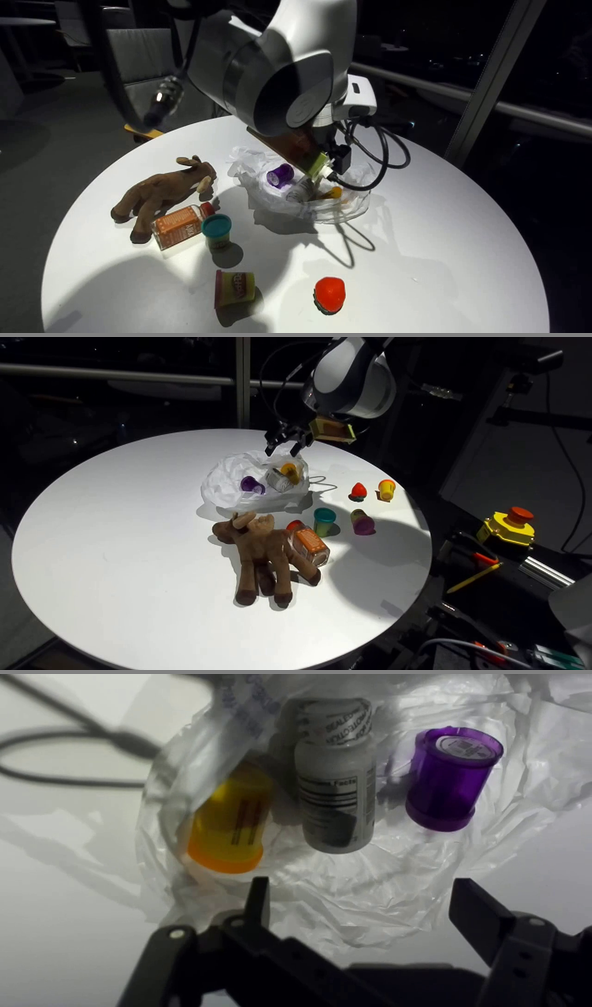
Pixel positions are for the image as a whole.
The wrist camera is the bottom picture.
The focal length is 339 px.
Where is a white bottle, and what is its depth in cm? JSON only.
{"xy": [335, 794], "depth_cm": 18.3}
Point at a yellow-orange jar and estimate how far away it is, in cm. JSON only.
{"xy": [231, 826], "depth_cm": 19.6}
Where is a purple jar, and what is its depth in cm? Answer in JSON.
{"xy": [448, 782], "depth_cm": 19.9}
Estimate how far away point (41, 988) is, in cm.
35.8
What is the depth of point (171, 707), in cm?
18.5
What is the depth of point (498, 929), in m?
0.125
